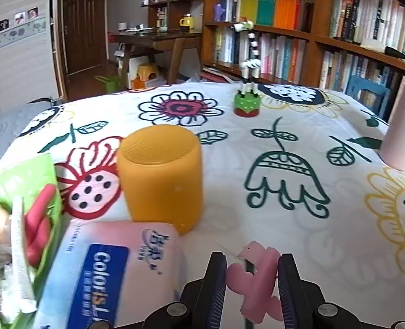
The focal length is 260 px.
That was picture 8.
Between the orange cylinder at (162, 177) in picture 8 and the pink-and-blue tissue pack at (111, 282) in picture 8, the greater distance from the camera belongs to the orange cylinder.
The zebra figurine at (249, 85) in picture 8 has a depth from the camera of 0.41m.
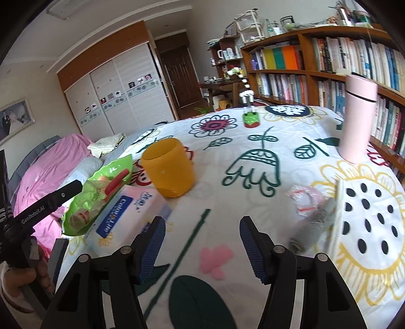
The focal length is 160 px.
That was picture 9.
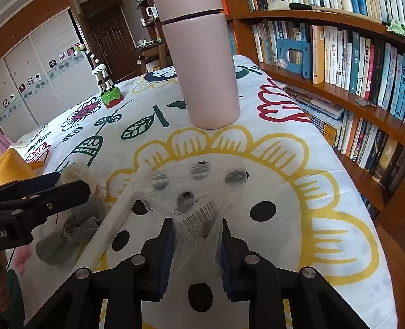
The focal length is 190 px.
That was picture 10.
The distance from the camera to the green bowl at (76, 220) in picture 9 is 0.20m.
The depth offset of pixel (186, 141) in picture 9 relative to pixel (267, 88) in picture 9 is -0.74m.
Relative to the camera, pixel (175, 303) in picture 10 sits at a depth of 0.10m.
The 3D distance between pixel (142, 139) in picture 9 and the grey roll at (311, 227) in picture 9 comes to 0.59m.
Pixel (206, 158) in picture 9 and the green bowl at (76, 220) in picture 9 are 0.28m apart.
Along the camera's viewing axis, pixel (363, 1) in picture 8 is 0.67m out.
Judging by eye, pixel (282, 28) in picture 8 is 0.99m from the camera.
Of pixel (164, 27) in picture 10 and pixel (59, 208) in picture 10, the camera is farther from pixel (164, 27) in picture 10.
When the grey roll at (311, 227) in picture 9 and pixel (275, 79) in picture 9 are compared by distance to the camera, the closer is the grey roll at (311, 227) in picture 9.
